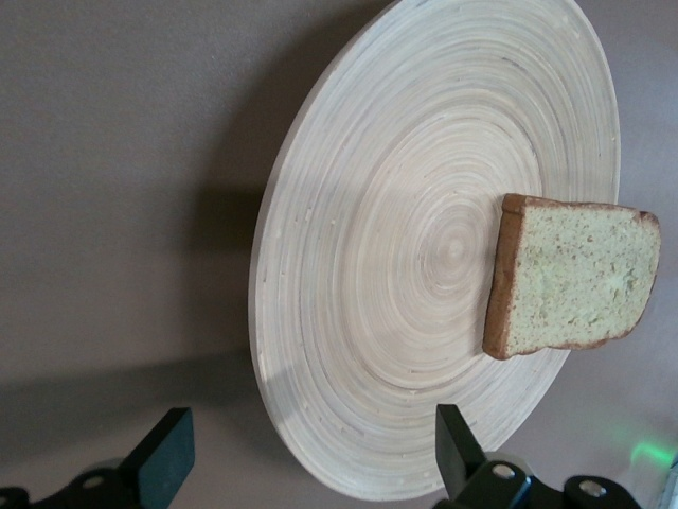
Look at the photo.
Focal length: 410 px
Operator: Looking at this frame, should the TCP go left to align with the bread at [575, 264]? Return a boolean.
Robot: false
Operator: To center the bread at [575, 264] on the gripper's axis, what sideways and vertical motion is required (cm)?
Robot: right: 17.6 cm, up: 4.7 cm
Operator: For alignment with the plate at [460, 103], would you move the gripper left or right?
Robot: right
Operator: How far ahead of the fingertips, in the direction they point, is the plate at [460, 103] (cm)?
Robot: 7.5 cm
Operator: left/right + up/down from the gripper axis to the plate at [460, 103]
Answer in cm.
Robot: right: 7.6 cm, up: 14.2 cm
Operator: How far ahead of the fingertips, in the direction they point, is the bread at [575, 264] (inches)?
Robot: 5.2 in
